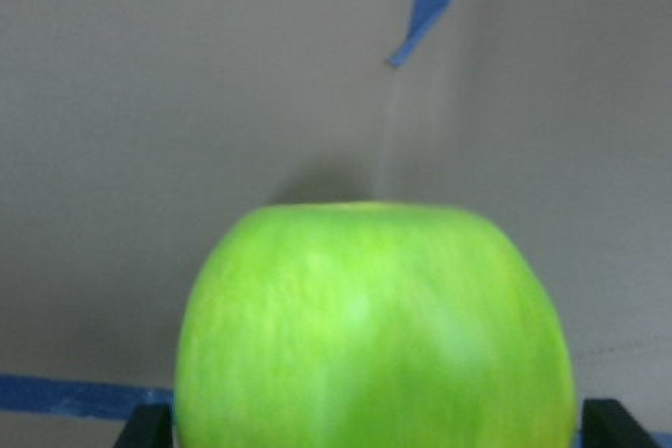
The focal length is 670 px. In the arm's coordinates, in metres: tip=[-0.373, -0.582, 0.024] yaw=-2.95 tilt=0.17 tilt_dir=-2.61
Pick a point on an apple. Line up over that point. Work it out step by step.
Apple: at (372, 367)
Going straight down, the gripper lands at: (372, 414)
Error right in the image ≈ -0.006 m
Error up in the image ≈ 0.022 m
Image right, in the arm's axes = (cos(yaw), sin(yaw)) = (cos(-2.95), sin(-2.95)) = (-0.982, -0.190)
Image up, in the arm's axes = (-sin(yaw), cos(yaw)) = (0.190, -0.982)
Move = error right * image right + error up * image up = -0.006 * (-0.982, -0.190) + 0.022 * (0.190, -0.982) = (0.010, -0.020) m
New position = tip + move = (-0.373, -0.582) + (0.010, -0.020) = (-0.363, -0.602) m
Distance to move = sqrt(0.010^2 + (-0.020)^2) = 0.022 m
Lined up to begin with (within 0.02 m)? 0.022 >= 0.02, so no
